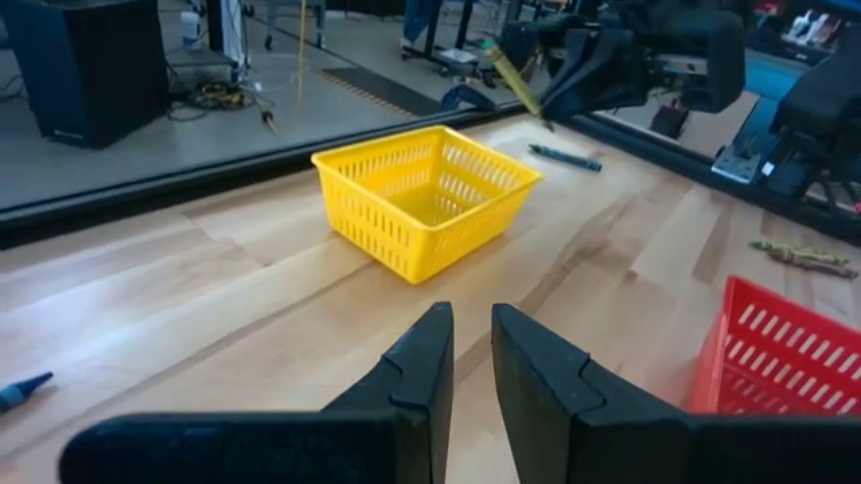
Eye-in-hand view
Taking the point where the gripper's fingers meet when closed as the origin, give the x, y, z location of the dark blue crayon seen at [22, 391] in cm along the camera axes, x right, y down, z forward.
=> (-18.6, 4.3, 7.5)
